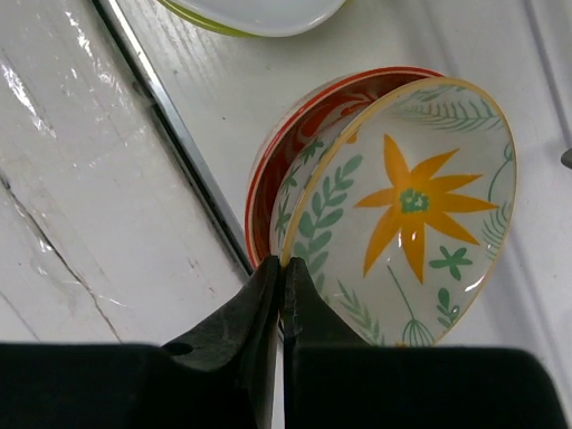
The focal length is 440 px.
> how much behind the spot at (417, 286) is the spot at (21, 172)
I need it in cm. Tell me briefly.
Estimated 5 cm.
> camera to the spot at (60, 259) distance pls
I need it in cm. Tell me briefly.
27 cm.
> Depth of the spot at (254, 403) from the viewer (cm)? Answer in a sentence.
It's 7 cm away.
